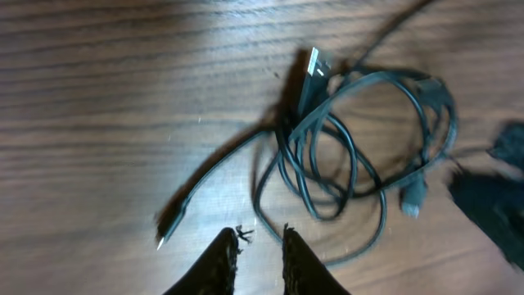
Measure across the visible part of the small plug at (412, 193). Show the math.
Physical size ≈ 2.1 cm
Edges: (401, 189), (424, 198)
Size in pixels = sqrt((424 - 401)^2 + (198 - 189)^2) = 25 px
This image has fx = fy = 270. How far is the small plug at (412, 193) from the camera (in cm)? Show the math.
Depth = focal length * physical size / size in pixels = 270 * 2.1 / 25 = 22.7 cm
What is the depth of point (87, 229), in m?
0.16
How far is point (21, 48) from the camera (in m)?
0.11
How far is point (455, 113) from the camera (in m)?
0.19
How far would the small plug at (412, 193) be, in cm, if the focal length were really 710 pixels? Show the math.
Depth = focal length * physical size / size in pixels = 710 * 2.1 / 25 = 59.6 cm
